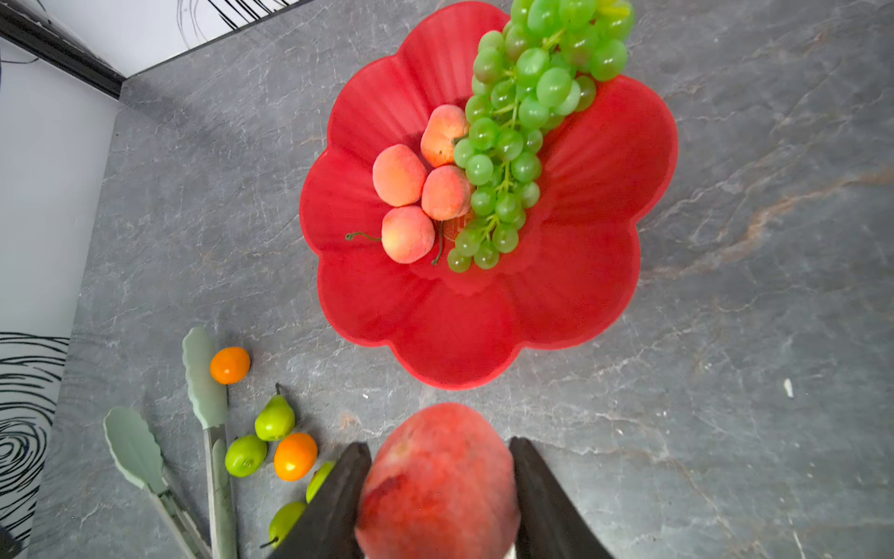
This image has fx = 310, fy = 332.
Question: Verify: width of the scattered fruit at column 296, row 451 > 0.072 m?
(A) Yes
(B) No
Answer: B

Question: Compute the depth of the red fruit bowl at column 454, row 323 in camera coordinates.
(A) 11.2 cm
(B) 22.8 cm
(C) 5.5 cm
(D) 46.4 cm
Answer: B

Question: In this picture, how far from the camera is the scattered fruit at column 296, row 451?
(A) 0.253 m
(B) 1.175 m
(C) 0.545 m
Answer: A

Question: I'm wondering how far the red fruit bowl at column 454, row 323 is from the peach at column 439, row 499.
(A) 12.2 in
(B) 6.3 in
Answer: B

